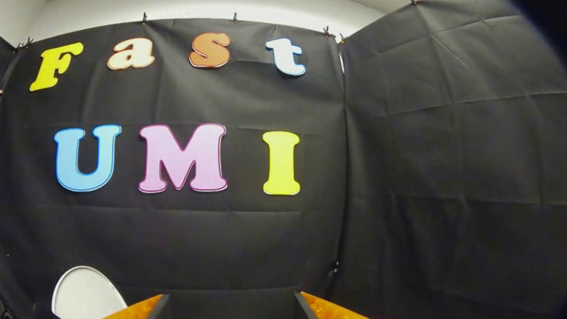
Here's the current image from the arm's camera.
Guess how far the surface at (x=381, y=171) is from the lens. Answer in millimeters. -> 979 mm
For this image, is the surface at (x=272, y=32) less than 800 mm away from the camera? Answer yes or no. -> No
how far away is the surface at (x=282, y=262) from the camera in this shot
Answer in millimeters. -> 1020 mm
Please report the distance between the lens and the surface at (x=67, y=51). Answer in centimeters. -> 83.8 cm
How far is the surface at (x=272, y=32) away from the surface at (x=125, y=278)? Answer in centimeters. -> 161.0 cm
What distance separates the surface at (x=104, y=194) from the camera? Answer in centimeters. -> 82.1 cm
